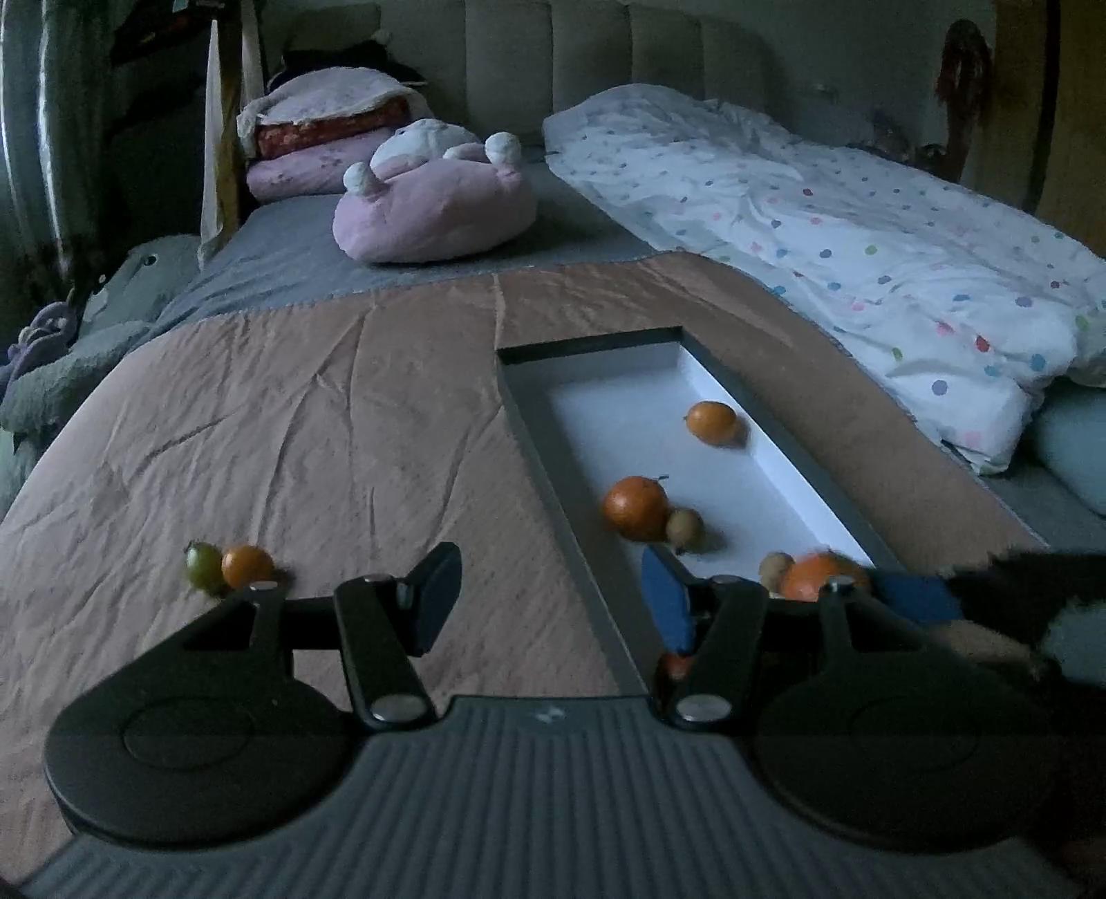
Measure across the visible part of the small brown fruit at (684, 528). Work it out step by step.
True size ≈ 2.6 cm
Opposite edges: (684, 507), (684, 551)
Size in pixels = 551 - 507 = 44 px
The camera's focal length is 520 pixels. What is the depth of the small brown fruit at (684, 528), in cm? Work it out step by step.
Distance = focal length * true size / size in pixels = 520 * 2.6 / 44 = 30.7 cm
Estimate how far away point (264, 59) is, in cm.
103.0
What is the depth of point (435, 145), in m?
0.708
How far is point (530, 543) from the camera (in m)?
0.314
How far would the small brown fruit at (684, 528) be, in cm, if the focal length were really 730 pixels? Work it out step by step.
Distance = focal length * true size / size in pixels = 730 * 2.6 / 44 = 43.1 cm
